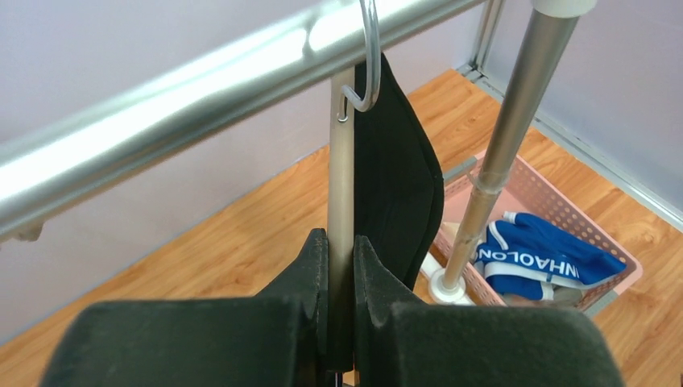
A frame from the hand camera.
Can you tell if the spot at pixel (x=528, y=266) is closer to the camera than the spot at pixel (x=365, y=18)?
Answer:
No.
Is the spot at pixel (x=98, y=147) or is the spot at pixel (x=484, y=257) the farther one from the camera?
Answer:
The spot at pixel (x=484, y=257) is the more distant one.
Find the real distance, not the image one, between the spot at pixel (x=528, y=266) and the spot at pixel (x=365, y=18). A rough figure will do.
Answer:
Roughly 20 inches in a straight line.
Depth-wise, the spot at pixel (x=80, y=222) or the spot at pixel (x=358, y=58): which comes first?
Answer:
The closer one is the spot at pixel (x=358, y=58).
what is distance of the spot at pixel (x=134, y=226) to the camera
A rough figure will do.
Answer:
24 inches.
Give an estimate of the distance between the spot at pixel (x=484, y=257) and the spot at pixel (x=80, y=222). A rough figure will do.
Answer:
Best guess: 24 inches.
